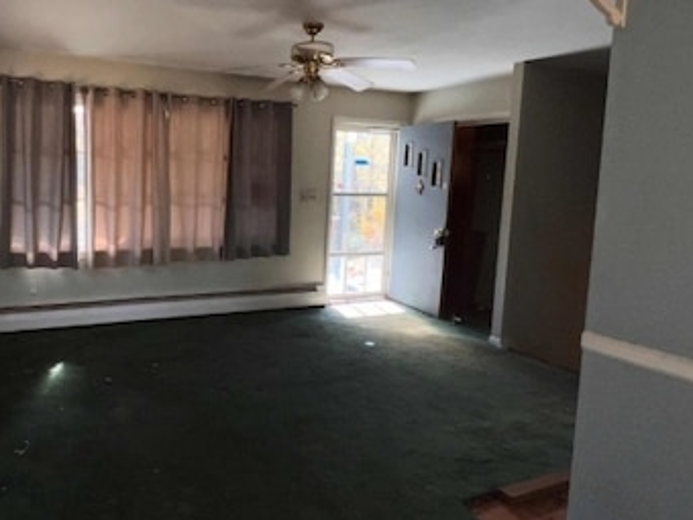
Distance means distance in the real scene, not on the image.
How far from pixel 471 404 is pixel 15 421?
103 inches

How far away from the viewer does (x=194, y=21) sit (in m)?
2.74

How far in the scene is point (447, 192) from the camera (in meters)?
4.86

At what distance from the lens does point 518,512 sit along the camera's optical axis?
232 centimetres

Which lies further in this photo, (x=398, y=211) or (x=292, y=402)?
(x=398, y=211)

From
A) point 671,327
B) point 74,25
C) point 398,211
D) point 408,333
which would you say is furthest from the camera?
point 398,211

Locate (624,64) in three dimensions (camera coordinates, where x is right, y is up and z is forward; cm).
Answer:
(77, 58, 164)

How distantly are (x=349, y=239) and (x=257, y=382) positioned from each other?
2642 millimetres

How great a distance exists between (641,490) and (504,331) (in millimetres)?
2770

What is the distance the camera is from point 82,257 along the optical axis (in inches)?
147

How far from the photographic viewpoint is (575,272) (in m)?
4.91

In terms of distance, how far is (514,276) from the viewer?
446cm

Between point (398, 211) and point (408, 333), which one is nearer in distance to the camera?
point (408, 333)

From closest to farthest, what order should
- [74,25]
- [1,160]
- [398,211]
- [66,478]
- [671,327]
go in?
[671,327]
[66,478]
[74,25]
[1,160]
[398,211]

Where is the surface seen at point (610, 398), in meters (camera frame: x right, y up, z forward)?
(0.75, -0.41, 1.76)

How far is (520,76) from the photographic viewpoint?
419 cm

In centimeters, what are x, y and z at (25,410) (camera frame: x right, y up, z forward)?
(-177, -84, 240)

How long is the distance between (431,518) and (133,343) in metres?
2.48

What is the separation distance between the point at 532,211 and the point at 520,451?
225 centimetres

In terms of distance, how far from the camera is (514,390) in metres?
3.61

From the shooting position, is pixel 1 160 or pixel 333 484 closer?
pixel 333 484

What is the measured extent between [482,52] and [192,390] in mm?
3081

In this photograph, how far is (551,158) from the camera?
14.7 feet
